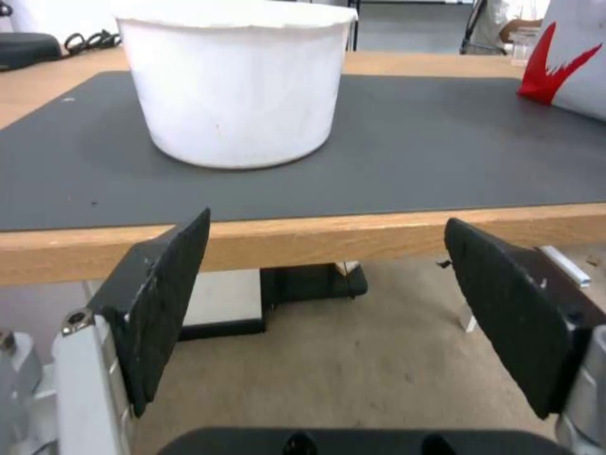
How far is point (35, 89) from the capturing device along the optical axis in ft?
1.43

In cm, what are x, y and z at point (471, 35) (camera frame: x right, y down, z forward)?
(117.2, -100.0, 210.4)

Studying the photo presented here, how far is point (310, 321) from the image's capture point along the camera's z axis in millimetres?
1192

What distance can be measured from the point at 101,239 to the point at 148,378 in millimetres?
152

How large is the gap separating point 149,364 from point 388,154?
0.28 metres

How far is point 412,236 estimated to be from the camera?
0.781 ft

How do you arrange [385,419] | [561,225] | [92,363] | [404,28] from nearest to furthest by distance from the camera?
[92,363], [561,225], [385,419], [404,28]

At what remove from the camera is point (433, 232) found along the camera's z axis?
0.24 metres

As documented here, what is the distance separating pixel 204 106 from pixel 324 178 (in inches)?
4.26

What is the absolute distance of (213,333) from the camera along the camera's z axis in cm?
112.0

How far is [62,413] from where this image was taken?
0.06 metres

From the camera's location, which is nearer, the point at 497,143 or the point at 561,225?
the point at 561,225

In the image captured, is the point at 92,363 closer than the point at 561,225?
Yes

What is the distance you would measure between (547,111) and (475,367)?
82.8 cm

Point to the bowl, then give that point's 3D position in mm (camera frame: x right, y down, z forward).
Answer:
(237, 82), at (-48, -82, 231)

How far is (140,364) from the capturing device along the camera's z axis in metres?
0.08

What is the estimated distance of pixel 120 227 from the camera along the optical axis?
0.706 ft

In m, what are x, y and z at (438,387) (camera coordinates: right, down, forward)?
(0.450, 0.390, 1.009)
